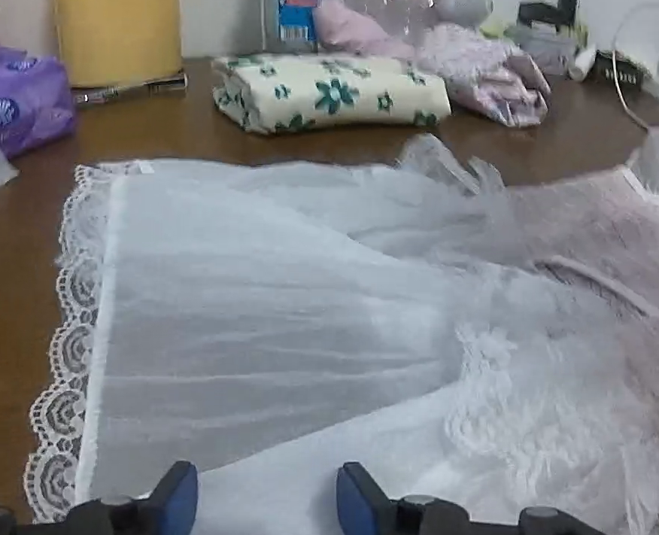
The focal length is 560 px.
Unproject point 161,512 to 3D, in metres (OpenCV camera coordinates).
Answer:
(-0.031, 0.045, 0.094)

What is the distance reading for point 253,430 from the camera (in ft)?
0.517

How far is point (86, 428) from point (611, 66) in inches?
37.11

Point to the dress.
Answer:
[350, 314]

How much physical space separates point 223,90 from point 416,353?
33.8 centimetres

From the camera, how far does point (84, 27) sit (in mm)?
519

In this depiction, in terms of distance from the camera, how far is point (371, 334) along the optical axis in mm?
202

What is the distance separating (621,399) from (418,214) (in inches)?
5.06

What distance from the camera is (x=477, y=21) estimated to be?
2.477ft

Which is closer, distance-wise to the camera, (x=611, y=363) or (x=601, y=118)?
(x=611, y=363)

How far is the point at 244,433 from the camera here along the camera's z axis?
156 millimetres

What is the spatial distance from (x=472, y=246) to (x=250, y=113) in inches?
8.74

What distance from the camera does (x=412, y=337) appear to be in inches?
8.04

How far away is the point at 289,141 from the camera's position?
0.421 m

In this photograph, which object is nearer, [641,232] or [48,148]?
[641,232]

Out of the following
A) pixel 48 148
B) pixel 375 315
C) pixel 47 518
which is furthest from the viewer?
pixel 48 148

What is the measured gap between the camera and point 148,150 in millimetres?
394

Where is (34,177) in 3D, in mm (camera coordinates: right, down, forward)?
(-204, -69, 356)
